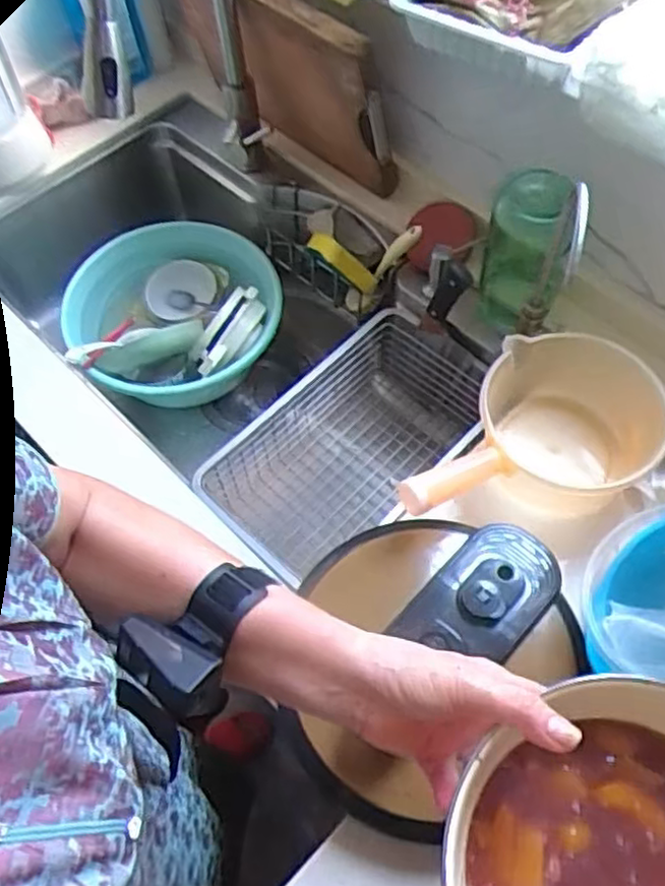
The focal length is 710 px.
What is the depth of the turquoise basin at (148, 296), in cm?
112.0
